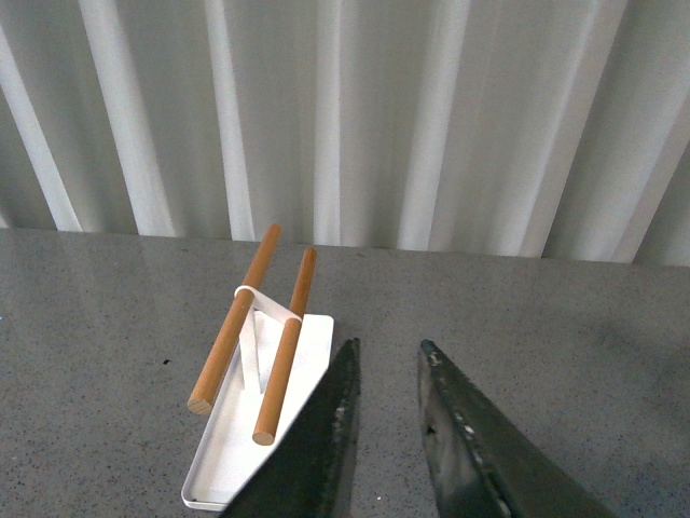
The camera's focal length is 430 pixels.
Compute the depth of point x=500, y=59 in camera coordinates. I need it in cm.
57.2 centimetres.

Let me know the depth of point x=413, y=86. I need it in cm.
58.8 centimetres.

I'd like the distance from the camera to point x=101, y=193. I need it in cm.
72.3 centimetres.

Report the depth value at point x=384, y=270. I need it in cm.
67.1 centimetres.

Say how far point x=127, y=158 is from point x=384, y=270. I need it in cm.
42.8 centimetres.

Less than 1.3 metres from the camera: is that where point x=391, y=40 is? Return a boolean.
True

